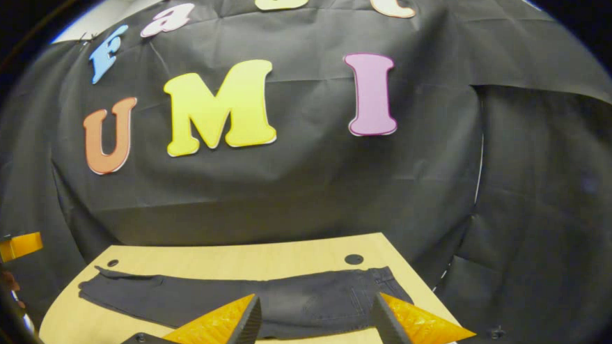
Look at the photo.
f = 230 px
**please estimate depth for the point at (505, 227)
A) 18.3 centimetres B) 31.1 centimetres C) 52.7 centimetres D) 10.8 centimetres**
C

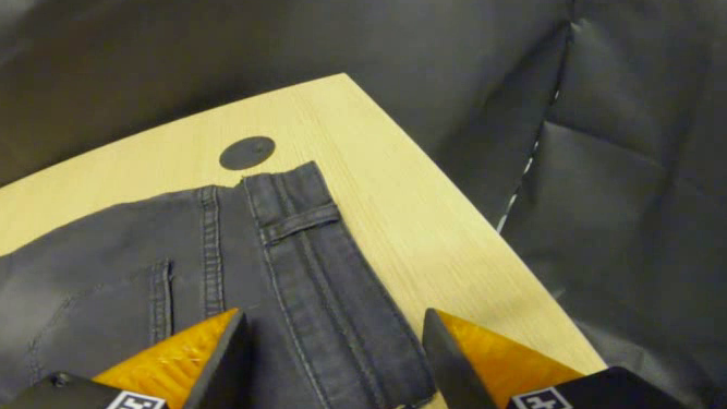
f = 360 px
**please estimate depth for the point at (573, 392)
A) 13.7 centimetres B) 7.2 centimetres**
B

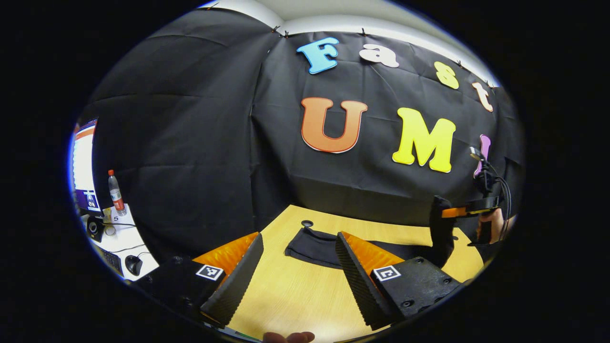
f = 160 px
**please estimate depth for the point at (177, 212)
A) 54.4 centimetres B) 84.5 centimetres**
A

